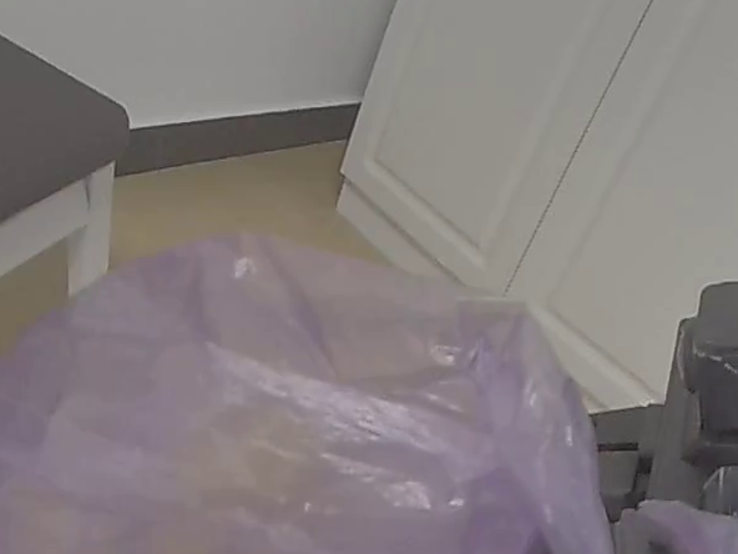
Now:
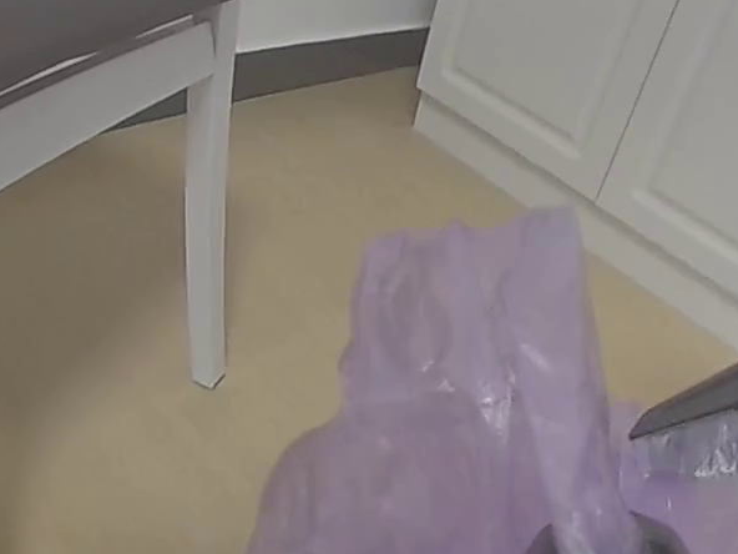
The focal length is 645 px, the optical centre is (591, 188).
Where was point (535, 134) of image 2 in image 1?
[447, 235]
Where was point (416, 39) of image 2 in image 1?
[346, 117]
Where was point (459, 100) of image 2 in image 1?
[378, 191]
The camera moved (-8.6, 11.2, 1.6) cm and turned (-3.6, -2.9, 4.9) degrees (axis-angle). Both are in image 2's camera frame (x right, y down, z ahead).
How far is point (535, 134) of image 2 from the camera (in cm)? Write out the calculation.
In image 1: (447, 235)
Lens distortion: small
With the camera's turn undone = (447, 235) rotated by (3.6, 2.9, -4.9) degrees = (484, 205)
Disparity in y = 205 - 134 = 71 px
Pixels from centre = 205 - 188 = 17 px
Depth = (focal length * move down - pixels from centre * move ahead) / disparity = (645 * 11.2 - 17 * 1.6) / 71 = (7224 - 27.2) / 71 = 7196.8 / 71 = 101.4 cm
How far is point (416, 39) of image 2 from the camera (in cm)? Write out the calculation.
In image 1: (346, 117)
Lens distortion: too large to triangulate
Depth by eye: about 135.4 cm
